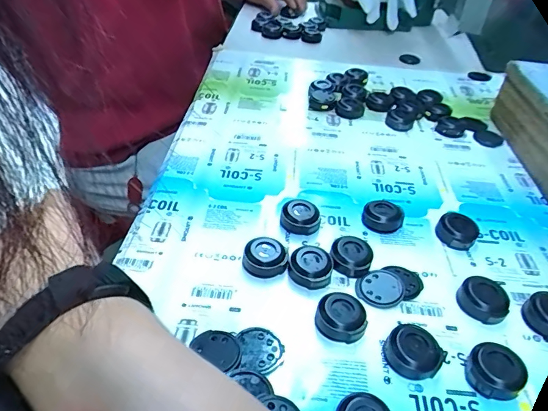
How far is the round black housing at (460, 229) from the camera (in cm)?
32.9
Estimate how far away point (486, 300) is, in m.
0.28
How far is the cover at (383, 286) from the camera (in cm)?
28.4
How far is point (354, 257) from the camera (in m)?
0.29
